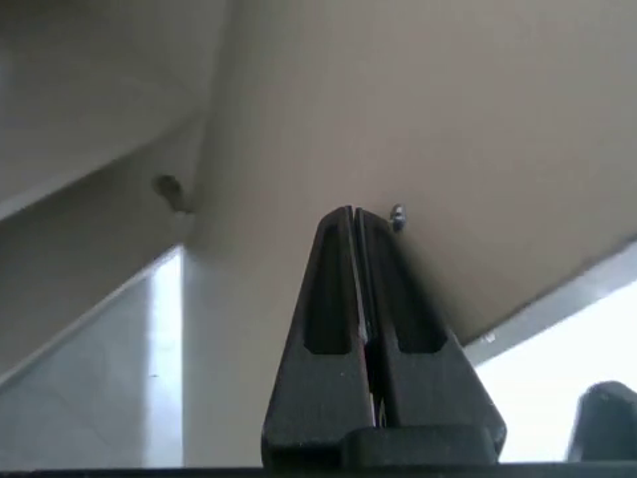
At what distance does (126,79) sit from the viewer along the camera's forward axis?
50.3 cm

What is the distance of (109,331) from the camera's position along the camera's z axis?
74.1 centimetres

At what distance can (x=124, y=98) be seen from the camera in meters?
0.483

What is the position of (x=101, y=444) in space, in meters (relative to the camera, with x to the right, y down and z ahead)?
(-0.328, 0.310, 0.646)

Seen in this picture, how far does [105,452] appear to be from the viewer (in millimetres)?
642

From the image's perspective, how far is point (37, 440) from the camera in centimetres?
61.4

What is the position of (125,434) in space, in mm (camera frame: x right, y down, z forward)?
(-301, 305, 667)

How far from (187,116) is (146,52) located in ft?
0.341

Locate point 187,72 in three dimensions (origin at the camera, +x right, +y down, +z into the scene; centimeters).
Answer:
(-15.3, -19.4, 50.6)

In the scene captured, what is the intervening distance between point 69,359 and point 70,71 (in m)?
0.455

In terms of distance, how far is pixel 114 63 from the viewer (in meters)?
0.509

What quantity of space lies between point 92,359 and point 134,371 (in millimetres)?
70

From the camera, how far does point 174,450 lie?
685 mm

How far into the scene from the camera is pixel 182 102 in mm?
513

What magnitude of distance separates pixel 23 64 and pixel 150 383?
50.7 cm

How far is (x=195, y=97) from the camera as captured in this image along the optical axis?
1.708ft
